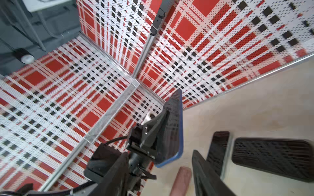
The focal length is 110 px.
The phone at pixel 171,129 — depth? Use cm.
19.3 cm

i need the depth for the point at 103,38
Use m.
0.757 m

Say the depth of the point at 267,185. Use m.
0.233 m

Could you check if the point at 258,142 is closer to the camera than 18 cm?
no

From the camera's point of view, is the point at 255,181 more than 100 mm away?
yes

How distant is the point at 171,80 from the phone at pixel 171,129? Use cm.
57.0 cm

